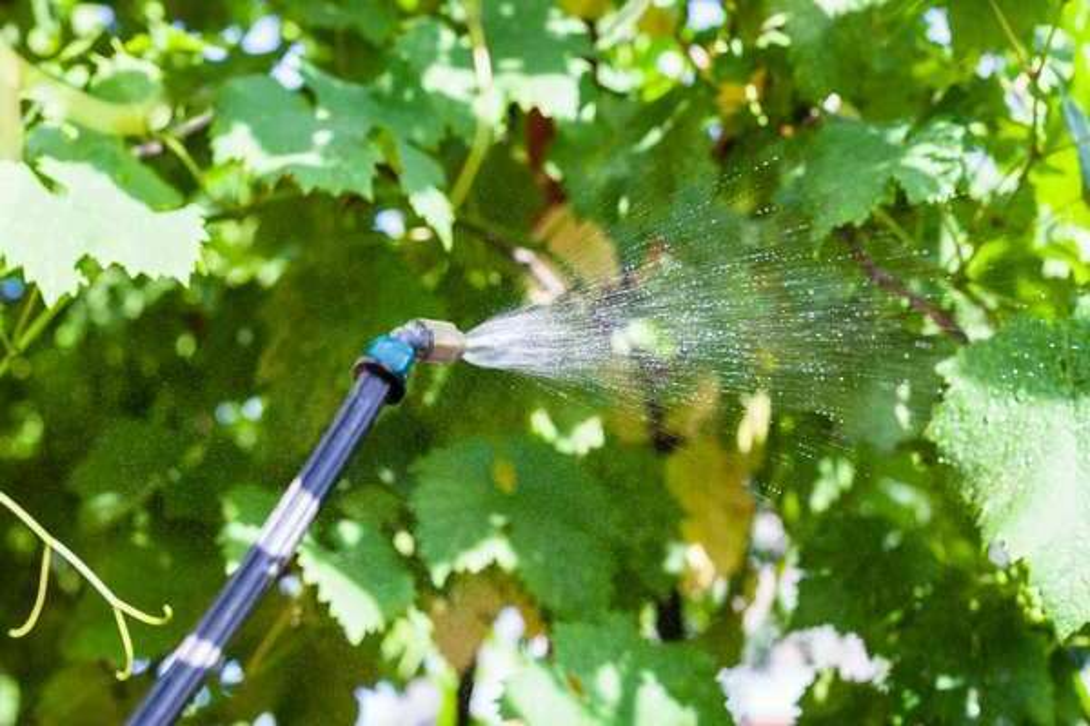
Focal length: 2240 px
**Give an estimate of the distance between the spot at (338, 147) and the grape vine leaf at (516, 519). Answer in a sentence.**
It's about 0.23 m.

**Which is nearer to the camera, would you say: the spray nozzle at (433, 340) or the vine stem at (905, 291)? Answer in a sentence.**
It looks like the spray nozzle is nearer.

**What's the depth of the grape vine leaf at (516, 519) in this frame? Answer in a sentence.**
I'd estimate 1.26 m.

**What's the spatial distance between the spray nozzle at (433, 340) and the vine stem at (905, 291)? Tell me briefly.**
0.35 m

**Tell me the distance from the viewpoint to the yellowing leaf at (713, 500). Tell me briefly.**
Approximately 1.40 m.

